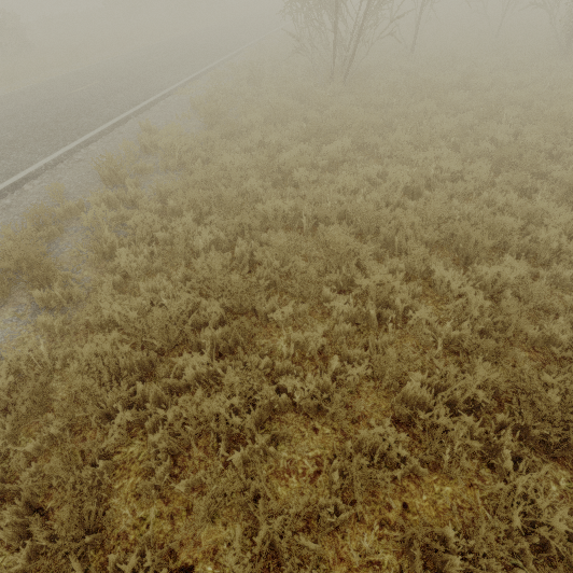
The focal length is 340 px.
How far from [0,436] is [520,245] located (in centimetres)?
707

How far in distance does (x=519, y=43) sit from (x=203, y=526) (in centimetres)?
2138

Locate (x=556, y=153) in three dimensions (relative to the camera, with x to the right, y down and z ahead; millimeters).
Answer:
(5943, -2970, 7879)

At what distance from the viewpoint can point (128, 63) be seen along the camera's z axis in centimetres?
1665

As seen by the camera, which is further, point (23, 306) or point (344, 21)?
point (344, 21)

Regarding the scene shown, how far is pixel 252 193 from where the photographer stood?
6938 millimetres

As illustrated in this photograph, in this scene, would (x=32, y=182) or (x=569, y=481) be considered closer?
(x=569, y=481)

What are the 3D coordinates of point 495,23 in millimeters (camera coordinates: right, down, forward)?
(12955, -16414, 21395)

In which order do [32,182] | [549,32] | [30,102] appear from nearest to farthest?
1. [32,182]
2. [30,102]
3. [549,32]

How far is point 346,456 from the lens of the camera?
3408mm

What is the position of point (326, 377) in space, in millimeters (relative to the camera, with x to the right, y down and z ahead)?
(400, 922, 3625)

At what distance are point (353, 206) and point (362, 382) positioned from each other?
10.5ft

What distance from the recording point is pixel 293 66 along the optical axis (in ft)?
47.0

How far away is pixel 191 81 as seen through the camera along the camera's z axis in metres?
14.0

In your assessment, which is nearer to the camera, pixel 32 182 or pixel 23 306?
pixel 23 306

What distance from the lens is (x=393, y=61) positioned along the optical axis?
46.8ft

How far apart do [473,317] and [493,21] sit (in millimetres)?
27064

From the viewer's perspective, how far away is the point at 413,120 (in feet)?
29.8

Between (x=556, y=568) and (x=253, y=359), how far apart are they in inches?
117

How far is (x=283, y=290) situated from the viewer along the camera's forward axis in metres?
5.16

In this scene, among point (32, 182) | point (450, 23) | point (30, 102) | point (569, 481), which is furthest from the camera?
point (450, 23)

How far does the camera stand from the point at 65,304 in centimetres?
475
